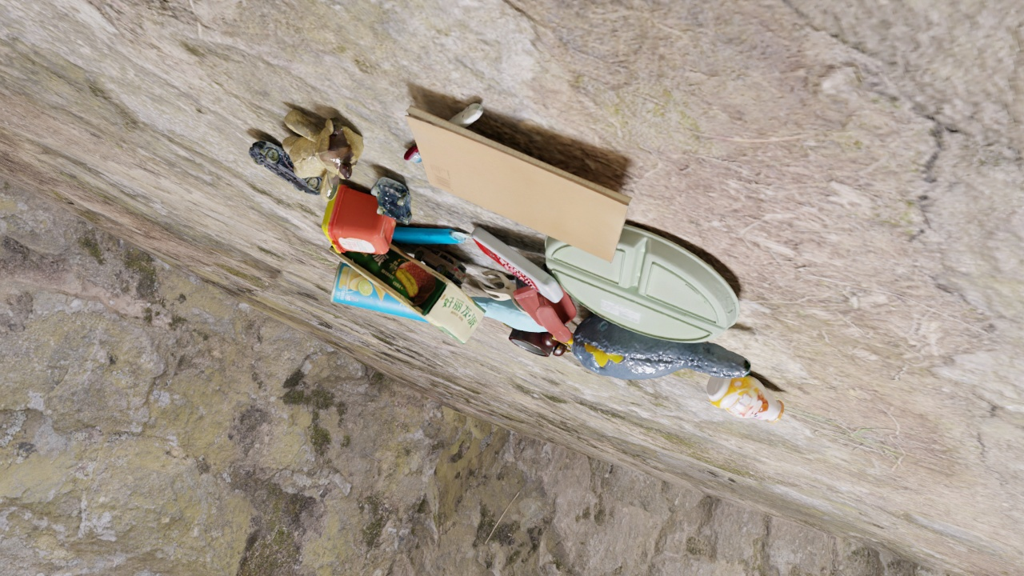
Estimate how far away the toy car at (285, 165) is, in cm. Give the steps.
Edge pixels: (252, 144), (321, 187)
True size parallel to the image plane ≈ 10.5 cm
Size in the image = √((321 - 252)² + (187 - 144)²) = 81 px
Focal length ≈ 730 px
Depth = focal length · true size / size in the image = 730 · 10.5 / 81 = 94.6 cm
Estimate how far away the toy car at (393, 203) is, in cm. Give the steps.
Edge pixels: (380, 177), (408, 224)
True size parallel to the image plane ≈ 6.6 cm
Size in the image = √((408 - 380)² + (224 - 177)²) = 55 px
Depth = focal length · true size / size in the image = 730 · 6.6 / 55 = 87.6 cm
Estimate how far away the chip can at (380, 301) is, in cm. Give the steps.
Edge pixels: (331, 298), (425, 320)
True size parallel to the image plane ≈ 16.3 cm
Size in the image = √((425 - 331)² + (320 - 298)²) = 97 px
Depth = focal length · true size / size in the image = 730 · 16.3 / 97 = 122.7 cm
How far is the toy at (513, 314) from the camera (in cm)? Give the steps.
Edge pixels: (471, 297), (546, 329)
True size parallel to the image plane ≈ 12.7 cm
Size in the image = √((546 - 471)² + (329 - 297)²) = 82 px
Depth = focal length · true size / size in the image = 730 · 12.7 / 82 = 113.1 cm
